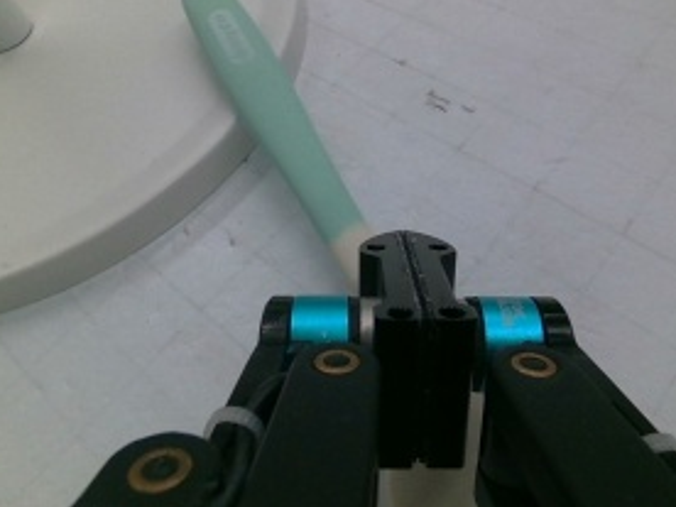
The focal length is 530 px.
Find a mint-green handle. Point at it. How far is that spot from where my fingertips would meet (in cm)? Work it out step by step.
Where the fingertips would meet: pixel (399, 282), depth ≈ 11.2 cm
Mint-green handle: pixel (273, 111), depth ≈ 14.4 cm
Ahead = object depth − fingertip depth = 14.4 − 11.2 = 3.2 cm
Right of the fingertips ≈ -3.1 cm
Down from the fingertips ≈ -4.4 cm
Distance = √(ahead² + right² + down²) = √(3.2² + (-3.1)² + (-4.4)²) = 6.3 cm
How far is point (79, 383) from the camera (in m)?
0.127
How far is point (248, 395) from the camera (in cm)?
7.5
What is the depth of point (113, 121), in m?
0.156
